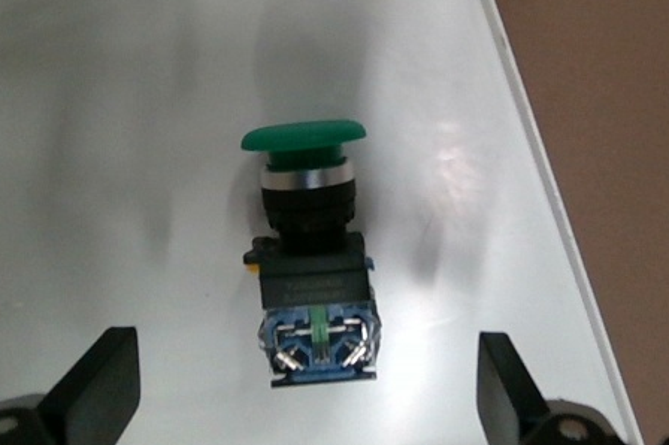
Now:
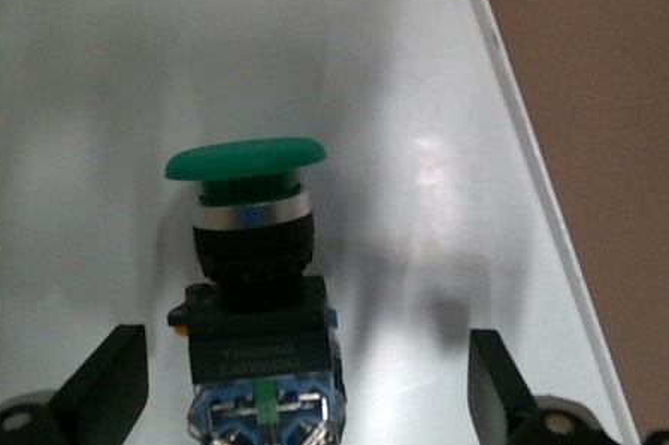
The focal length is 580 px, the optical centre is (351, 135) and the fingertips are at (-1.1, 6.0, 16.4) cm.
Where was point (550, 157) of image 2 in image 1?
[553, 141]
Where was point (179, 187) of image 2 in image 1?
[251, 155]
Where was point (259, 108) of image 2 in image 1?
[308, 95]
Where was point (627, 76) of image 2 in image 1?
[625, 72]
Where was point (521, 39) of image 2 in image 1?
[528, 41]
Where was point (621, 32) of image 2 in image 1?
[620, 32]
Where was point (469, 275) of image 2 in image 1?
[480, 234]
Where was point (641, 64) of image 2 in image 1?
[638, 61]
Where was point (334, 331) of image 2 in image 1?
[371, 272]
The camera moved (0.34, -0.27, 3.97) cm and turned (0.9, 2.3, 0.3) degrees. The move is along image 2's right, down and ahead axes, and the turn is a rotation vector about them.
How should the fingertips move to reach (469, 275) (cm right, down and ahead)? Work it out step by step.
Same point in image 1: (480, 234)
Lens distortion: small
Corrected for the turn = (480, 234) rotated by (-0.9, -2.3, -0.3) degrees = (457, 242)
Parallax in y = 242 - 275 = -33 px
Pixels from centre = 242 - 135 = 107 px
Depth = (focal length × move down - pixels from centre × move ahead) / parallax = (580 × (-0.27) - 107 × 3.97) / (-33) = (-156.6 - 424.79) / (-33) = -581.39 / (-33) = 17.6 cm
Right of the camera = (x - centre x) × depth / focal length = (469 - 351) × 17.6 / 580 = 3.6 cm
Down from the camera = (y - centre y) × depth / focal length = (275 - 135) × 17.6 / 580 = 4.2 cm
From the fingertips = (right, down, depth) - fingertips = (3.6, 4.2, 17.6) - (-1.1, 6.0, 16.4) = (4.7, -1.8, 1.2) cm
Between the fingers? maybe
